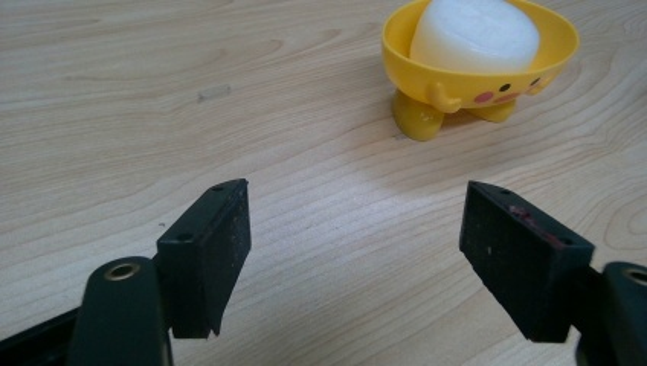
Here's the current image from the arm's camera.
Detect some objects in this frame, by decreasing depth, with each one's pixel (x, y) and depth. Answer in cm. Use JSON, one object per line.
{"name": "yellow soap dish", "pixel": [421, 99], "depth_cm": 18.3}
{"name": "white soap bar", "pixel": [460, 35], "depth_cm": 16.9}

